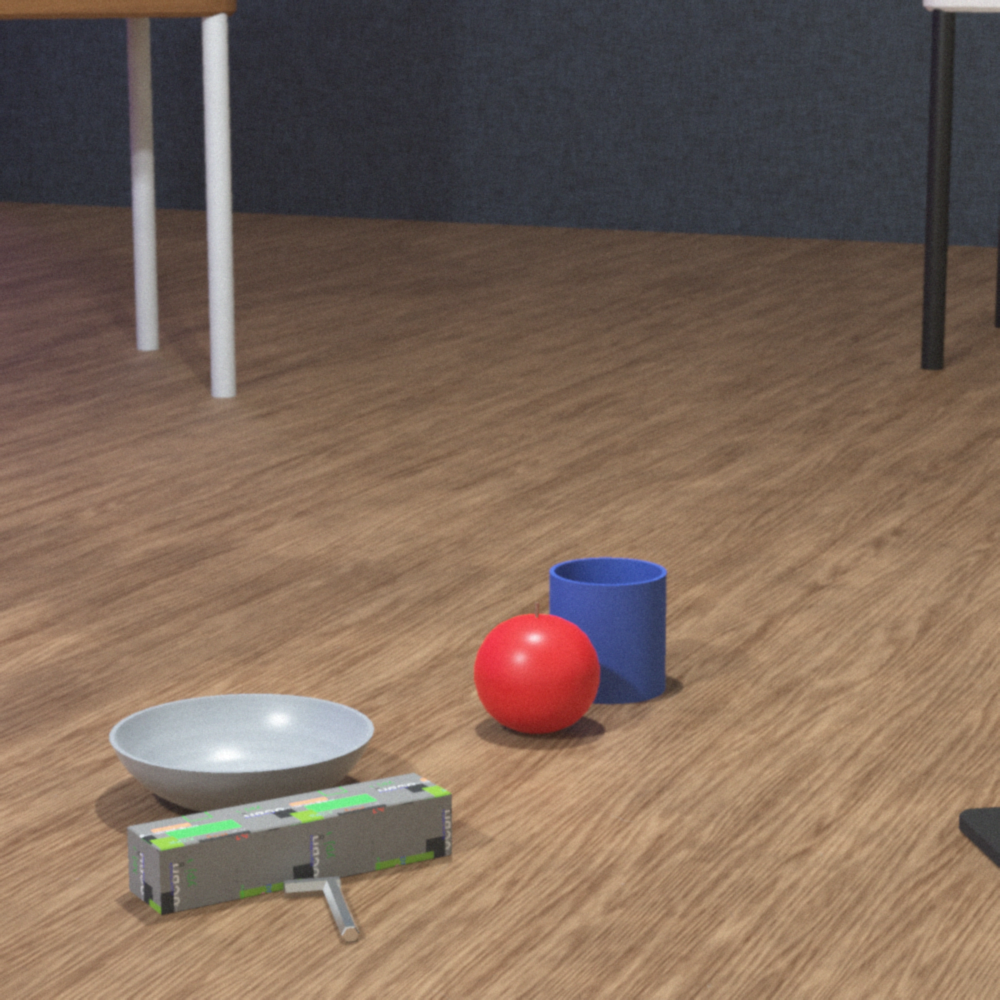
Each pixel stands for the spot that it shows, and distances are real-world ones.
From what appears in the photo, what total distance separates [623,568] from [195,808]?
0.420m

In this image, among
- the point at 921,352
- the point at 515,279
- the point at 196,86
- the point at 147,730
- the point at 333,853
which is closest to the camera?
the point at 333,853

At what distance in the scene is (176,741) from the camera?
63.31 inches

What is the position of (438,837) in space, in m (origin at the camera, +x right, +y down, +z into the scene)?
(-0.035, 0.191, 1.459)

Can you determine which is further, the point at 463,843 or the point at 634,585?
the point at 634,585

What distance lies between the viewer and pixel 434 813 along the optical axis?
4.771 feet

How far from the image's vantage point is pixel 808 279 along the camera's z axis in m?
3.992

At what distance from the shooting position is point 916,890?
1410 millimetres

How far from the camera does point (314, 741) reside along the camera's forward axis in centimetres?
161.2

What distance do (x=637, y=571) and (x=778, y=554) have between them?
0.404 meters

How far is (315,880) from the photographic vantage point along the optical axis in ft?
4.602

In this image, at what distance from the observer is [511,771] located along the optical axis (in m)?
1.615

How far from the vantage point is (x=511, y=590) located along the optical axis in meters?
2.068

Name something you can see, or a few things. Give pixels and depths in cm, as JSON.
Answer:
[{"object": "mug", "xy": [617, 621], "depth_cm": 174.5}, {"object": "bowl", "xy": [240, 747], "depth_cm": 162.0}]

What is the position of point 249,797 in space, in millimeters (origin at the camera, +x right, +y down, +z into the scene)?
(-146, 173, 1497)

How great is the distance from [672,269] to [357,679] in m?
2.383

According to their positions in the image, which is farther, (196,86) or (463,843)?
(196,86)

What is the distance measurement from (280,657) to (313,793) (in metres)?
0.425
